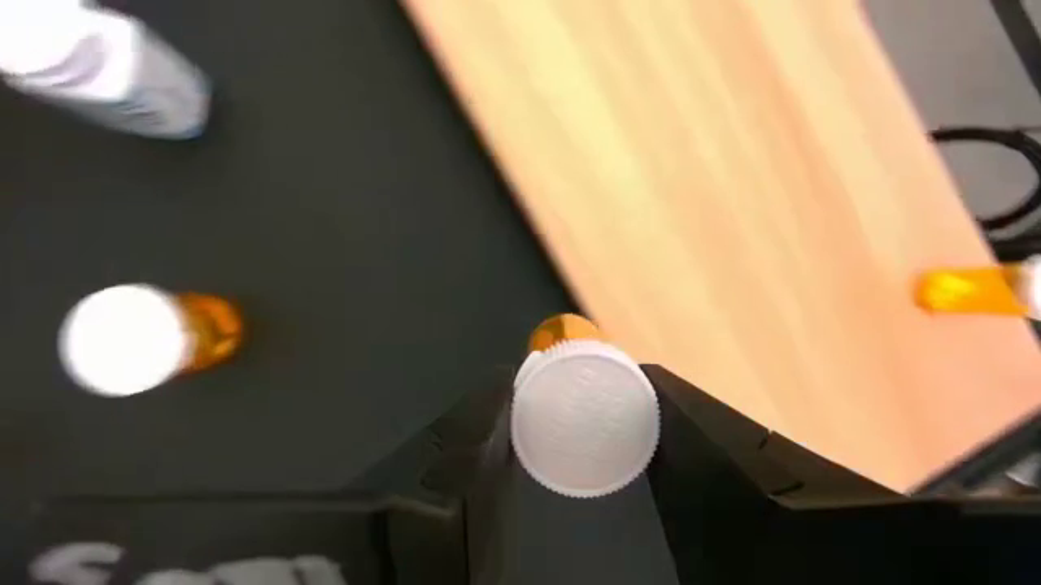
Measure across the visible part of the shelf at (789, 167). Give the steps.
Actual size ≈ 19.5 cm
Edge pixels: (575, 293), (909, 97)
Size in the image = sqrt((909 - 575)^2 + (293 - 97)^2) = 387 px
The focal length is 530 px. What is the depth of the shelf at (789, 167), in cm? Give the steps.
Depth = focal length * actual size / size in the image = 530 * 19.5 / 387 = 26.7 cm
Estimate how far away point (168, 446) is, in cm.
28.0
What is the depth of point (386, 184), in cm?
28.8
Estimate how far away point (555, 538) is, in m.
0.294
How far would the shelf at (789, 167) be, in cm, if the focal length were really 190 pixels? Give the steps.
Depth = focal length * actual size / size in the image = 190 * 19.5 / 387 = 9.6 cm
